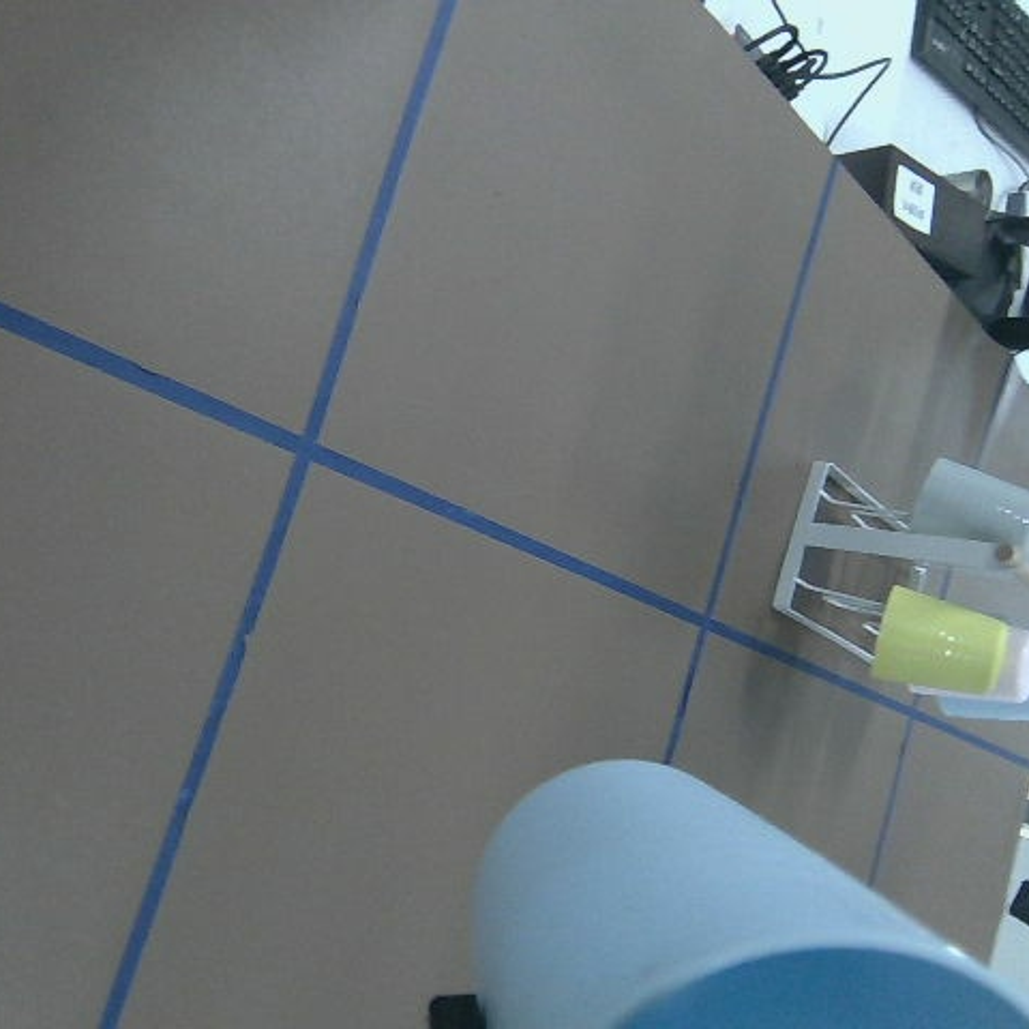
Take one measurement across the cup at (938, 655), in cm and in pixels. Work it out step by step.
Actual size ≈ 6.5 cm
Edges: (930, 687), (953, 604)
Apparent size = √((953 − 930)² + (687 − 604)²) = 86 px
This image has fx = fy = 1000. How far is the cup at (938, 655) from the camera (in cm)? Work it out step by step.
Distance from the camera = focal length × actual size ÷ apparent size = 1000 × 6.5 ÷ 86 = 75.6 cm
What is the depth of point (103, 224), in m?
0.442
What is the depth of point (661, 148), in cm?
68.0
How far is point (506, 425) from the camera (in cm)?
61.1
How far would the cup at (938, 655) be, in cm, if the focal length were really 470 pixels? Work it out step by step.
Distance from the camera = focal length × actual size ÷ apparent size = 470 × 6.5 ÷ 86 = 35.5 cm
